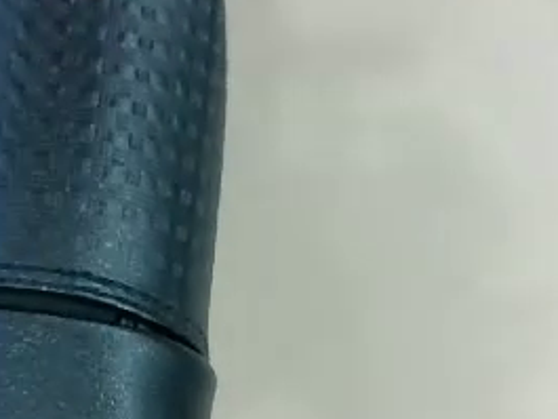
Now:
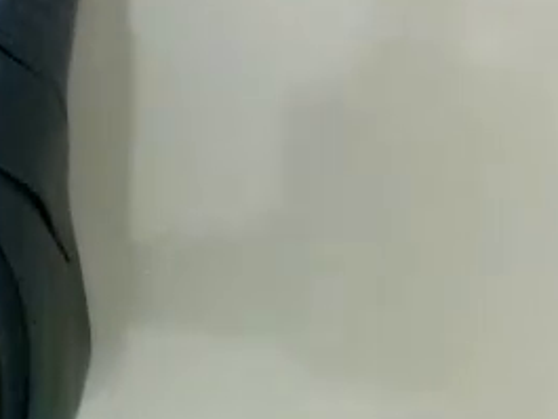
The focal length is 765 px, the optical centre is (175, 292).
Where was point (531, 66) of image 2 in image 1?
hidden
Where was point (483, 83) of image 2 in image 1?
hidden
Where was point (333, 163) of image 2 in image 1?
out of view
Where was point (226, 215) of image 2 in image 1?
out of view
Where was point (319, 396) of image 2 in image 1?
out of view
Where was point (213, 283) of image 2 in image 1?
out of view
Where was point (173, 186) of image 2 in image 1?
out of view
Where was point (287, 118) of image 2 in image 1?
out of view
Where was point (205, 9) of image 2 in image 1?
out of view
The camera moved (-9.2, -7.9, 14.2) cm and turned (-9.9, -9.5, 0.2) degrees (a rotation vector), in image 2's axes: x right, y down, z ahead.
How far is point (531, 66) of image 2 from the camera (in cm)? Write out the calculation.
Same point in image 1: hidden, so can't triangulate
Estimated depth ≈ 19.9 cm
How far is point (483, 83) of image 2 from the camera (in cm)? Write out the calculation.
Same point in image 1: hidden, so can't triangulate
Estimated depth ≈ 20.4 cm
